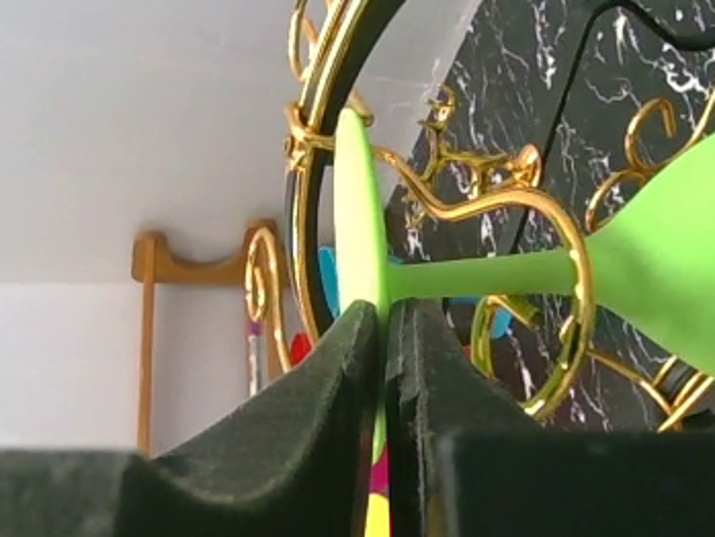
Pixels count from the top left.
3D distance between point (609, 372) and point (496, 228) (mm):
207
range point (134, 292) to point (646, 124) (mm):
776
point (386, 134) distance from viewpoint (mm):
946
depth to point (191, 253) (mm):
1090
point (496, 228) z distance from camera (mm):
734
